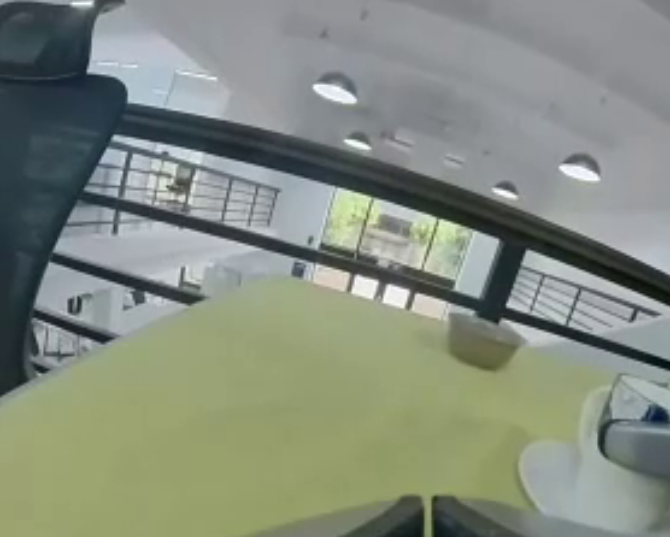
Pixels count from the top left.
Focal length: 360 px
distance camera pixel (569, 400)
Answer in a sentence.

The estimated depth of pixel (569, 400) from the camera is 1.2 feet.

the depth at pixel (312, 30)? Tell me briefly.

The camera is separated from pixel (312, 30) by 15.1 feet.

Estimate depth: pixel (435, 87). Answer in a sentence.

The distance from the camera to pixel (435, 87) comes out to 16.1 feet.

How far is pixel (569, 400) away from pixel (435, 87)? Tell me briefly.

The 3D distance between pixel (569, 400) and pixel (435, 87) comes to 17.8 feet.

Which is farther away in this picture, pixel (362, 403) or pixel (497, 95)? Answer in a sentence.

Of pixel (362, 403) and pixel (497, 95), the one with the larger depth is pixel (497, 95).

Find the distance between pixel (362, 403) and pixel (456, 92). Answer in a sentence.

Measured in 3D, the distance from pixel (362, 403) to pixel (456, 92) is 18.1 feet.

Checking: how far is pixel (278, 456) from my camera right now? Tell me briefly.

The camera sees pixel (278, 456) at a depth of 0.6 feet.

